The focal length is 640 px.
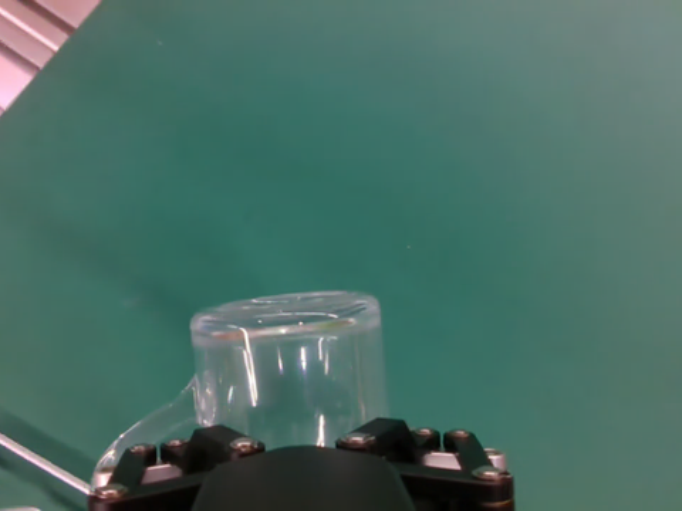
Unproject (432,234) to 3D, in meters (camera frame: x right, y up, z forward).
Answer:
(0.063, 0.014, 0.449)

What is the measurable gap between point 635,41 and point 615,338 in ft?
0.738

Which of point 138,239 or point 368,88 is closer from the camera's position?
point 138,239

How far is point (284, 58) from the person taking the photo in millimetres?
470

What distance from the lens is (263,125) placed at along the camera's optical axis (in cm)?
45.7

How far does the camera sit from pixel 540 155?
1.540 ft

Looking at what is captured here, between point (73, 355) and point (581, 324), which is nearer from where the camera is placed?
point (73, 355)

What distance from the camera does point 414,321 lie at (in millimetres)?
434

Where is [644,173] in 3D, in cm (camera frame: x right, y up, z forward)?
(21.6, 5.8, 47.3)

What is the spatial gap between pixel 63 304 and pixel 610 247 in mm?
374

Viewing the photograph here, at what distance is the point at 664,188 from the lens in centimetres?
47.1

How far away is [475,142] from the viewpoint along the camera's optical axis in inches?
18.41

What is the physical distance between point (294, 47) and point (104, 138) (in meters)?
0.152

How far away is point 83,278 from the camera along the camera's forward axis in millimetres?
422

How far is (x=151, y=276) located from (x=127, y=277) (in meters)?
0.016

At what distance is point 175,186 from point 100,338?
11.5cm

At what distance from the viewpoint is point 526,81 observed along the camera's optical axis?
1.580ft

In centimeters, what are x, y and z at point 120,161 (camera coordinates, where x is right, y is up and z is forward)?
(-15.4, 6.6, 44.1)

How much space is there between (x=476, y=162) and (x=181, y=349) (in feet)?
0.799

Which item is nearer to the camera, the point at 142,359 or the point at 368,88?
the point at 142,359

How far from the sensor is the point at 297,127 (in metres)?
0.459
